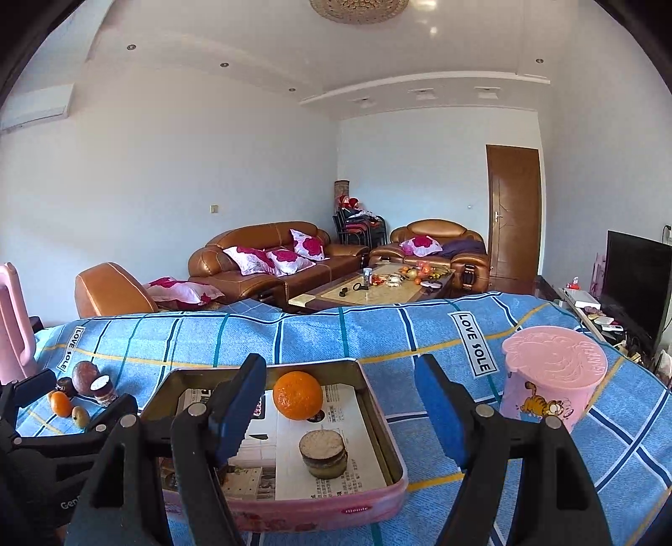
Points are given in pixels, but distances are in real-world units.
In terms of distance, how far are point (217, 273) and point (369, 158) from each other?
327.7 centimetres

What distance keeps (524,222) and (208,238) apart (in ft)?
14.321

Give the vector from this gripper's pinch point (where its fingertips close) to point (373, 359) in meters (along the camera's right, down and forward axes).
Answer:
(0.037, 0.042, 0.152)

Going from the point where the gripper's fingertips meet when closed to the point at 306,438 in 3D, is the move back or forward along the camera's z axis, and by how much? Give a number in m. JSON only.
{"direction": "forward", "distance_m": 0.041}

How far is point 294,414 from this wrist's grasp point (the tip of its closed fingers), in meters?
0.118

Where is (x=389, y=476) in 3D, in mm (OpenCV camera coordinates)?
(38, 142, 156)

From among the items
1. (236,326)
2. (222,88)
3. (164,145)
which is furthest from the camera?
(222,88)

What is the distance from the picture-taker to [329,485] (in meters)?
0.152

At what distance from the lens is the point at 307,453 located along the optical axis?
0.506 ft

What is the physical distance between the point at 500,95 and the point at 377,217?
9.649 ft

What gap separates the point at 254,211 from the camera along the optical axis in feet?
9.647

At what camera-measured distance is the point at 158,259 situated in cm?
199.3

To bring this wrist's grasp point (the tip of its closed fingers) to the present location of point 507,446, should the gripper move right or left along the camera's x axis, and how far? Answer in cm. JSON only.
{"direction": "right", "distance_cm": 4.9}

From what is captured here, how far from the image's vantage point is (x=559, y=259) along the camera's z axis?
99.58 inches

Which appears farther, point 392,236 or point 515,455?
point 392,236

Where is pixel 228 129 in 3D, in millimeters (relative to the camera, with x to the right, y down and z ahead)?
(-1285, -1867, 2386)

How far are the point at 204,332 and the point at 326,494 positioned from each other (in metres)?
0.249

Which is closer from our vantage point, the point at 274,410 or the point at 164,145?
the point at 274,410

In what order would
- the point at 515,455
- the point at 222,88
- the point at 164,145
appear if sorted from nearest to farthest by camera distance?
1. the point at 515,455
2. the point at 164,145
3. the point at 222,88

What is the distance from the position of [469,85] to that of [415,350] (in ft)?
12.848

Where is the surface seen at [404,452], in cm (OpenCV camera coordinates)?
(5.5, 13.7, 18.0)

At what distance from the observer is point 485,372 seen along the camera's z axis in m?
0.250

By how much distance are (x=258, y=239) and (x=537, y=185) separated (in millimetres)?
4121

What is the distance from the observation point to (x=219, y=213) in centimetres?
251.8

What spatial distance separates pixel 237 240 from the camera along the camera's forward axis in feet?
8.217

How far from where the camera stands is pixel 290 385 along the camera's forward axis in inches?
8.66

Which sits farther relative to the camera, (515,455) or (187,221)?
(187,221)
